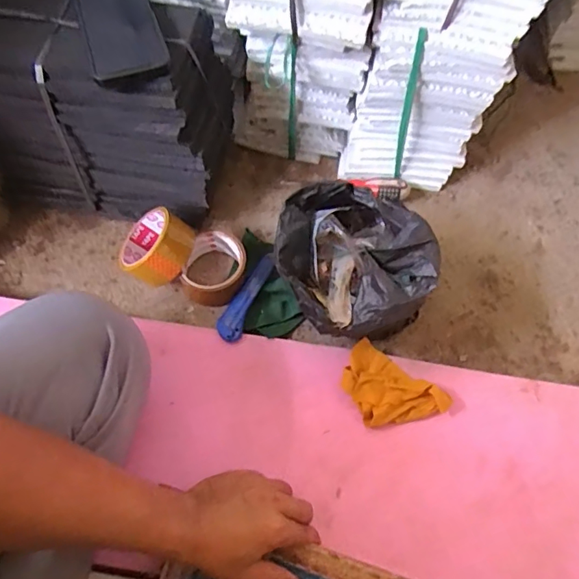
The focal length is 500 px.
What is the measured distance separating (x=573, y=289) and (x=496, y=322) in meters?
0.122

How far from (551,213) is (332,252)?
1.190ft

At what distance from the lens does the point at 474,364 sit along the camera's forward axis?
630 millimetres

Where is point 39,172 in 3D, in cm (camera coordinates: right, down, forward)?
(-31.7, -14.8, 63.6)

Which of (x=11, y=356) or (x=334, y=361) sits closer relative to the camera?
(x=11, y=356)

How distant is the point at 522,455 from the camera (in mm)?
573

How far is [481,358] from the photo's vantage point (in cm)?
63.4

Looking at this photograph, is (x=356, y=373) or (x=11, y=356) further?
(x=356, y=373)

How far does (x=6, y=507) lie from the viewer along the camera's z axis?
0.327 m

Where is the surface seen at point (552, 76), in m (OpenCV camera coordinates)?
(0.422, -0.341, 0.806)

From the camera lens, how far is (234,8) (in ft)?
1.758

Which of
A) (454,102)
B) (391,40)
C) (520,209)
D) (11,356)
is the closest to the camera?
(11,356)

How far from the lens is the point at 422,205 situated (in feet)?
2.368

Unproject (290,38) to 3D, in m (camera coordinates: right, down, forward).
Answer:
(0.001, -0.280, 0.560)

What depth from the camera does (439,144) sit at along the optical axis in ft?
2.247

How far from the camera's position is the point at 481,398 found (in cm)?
59.6

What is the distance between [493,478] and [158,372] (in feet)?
1.314

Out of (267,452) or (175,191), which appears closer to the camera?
(267,452)

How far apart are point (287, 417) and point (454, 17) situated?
47.0cm

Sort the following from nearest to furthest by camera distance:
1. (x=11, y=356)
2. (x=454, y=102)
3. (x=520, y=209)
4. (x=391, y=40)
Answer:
(x=11, y=356)
(x=391, y=40)
(x=454, y=102)
(x=520, y=209)

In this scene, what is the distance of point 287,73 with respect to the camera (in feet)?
2.003

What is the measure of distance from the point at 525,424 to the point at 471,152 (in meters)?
0.395

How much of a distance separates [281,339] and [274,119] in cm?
30.6
